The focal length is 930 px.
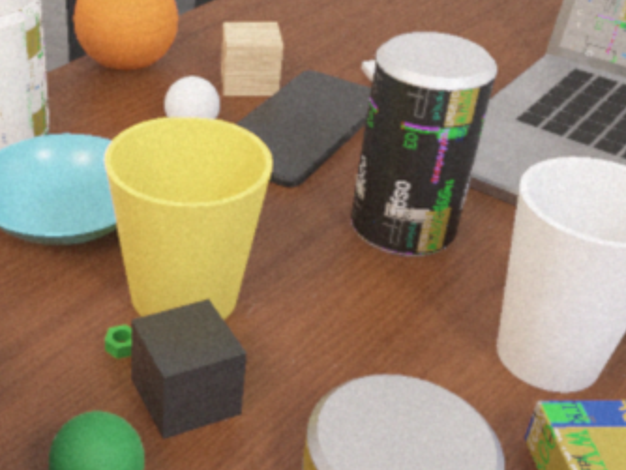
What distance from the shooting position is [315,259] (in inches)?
22.61

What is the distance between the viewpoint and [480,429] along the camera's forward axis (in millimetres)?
432

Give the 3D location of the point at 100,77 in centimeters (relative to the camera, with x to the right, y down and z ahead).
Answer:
(-17.2, -12.9, 73.6)

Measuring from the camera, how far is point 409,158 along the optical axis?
1.774 ft

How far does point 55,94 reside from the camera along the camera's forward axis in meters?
0.71

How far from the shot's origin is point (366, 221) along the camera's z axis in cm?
58.1

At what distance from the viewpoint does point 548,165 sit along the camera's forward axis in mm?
489

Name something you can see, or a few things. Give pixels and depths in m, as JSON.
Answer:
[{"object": "cup", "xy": [580, 274], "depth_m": 0.453}, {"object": "block", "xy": [188, 367], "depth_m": 0.429}, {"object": "ball", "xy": [192, 100], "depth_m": 0.654}, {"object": "can", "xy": [420, 141], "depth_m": 0.533}]

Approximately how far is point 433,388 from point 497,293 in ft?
0.44

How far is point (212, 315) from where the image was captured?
0.46 m

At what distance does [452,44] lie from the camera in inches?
21.65

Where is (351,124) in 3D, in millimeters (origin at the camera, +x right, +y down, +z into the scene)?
(27, -82, 695)

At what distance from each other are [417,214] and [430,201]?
1.1cm
